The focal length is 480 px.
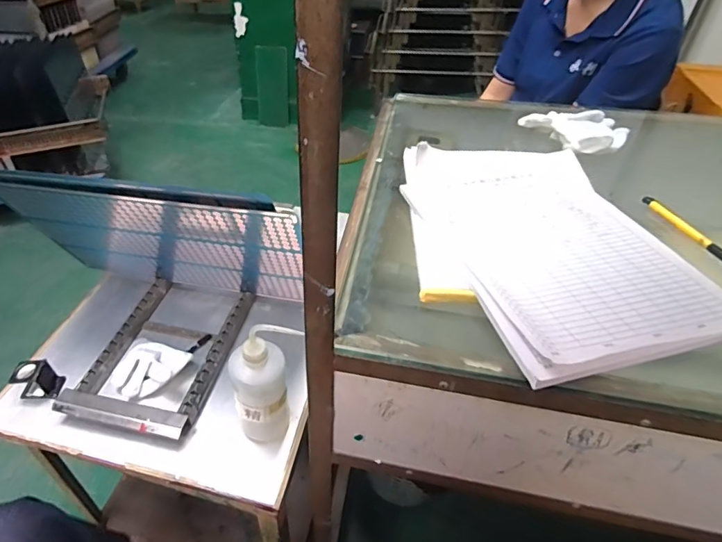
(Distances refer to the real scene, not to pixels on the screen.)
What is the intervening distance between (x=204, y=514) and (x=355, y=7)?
258.2cm

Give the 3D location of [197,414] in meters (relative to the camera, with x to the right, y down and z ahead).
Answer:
(-0.241, 0.210, 0.677)

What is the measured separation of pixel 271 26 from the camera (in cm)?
207.0

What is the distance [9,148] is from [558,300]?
1874 mm

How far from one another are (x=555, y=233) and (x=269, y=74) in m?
1.99

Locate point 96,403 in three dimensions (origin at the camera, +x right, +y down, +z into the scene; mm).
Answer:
(-377, 188, 644)

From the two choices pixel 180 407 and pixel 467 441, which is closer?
pixel 467 441

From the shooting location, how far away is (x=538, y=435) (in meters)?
0.45

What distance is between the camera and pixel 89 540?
530mm

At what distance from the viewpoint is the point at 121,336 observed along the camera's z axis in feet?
2.46

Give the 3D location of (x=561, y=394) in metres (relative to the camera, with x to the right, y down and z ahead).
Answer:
(0.158, 0.098, 0.395)

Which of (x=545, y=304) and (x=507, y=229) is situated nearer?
(x=545, y=304)

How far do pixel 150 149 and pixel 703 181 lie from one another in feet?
7.19

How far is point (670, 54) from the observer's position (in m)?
0.95

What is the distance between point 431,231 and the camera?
53.5 cm

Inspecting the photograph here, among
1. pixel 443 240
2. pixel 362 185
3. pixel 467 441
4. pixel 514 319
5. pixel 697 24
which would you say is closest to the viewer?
pixel 514 319

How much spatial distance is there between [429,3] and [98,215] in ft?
6.56

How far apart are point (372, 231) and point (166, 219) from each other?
49.7 cm

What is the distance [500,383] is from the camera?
406 millimetres

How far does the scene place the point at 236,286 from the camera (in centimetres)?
84.6

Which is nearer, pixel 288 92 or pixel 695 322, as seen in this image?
pixel 695 322

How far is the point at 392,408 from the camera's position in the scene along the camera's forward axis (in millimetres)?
459

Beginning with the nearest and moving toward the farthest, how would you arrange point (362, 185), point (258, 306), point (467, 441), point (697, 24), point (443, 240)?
point (467, 441) → point (443, 240) → point (362, 185) → point (258, 306) → point (697, 24)
